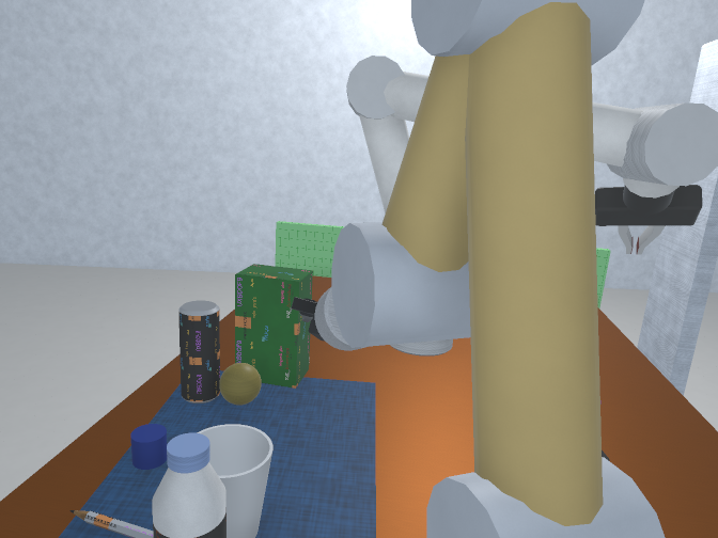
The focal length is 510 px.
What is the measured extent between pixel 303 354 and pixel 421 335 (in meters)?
0.458

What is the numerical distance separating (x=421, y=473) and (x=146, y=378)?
170.2 centimetres

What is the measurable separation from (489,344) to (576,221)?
0.248ft

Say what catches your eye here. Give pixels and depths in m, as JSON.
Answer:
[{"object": "can", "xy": [200, 351], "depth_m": 0.670}, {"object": "cylinder", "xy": [149, 446], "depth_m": 0.546}, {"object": "ball", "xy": [239, 383], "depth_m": 0.670}, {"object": "bottle", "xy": [189, 492], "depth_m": 0.355}]

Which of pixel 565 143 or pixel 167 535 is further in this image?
pixel 167 535

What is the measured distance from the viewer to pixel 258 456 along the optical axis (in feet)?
1.596

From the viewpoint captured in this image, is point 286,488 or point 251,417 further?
point 251,417

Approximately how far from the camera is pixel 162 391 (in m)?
0.721

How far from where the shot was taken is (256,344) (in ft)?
2.453

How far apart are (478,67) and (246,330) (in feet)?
1.844

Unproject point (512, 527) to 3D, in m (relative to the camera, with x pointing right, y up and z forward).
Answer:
(0.074, -0.125, 0.248)

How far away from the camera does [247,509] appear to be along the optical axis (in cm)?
44.2

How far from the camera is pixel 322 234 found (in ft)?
4.385

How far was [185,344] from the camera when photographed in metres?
0.669

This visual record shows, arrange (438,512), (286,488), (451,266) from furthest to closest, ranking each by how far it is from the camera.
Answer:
(286,488) → (451,266) → (438,512)

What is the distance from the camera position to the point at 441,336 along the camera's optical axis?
1.162ft

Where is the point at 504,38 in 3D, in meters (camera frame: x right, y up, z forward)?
(0.073, 0.116, 0.259)

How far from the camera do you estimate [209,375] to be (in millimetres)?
685
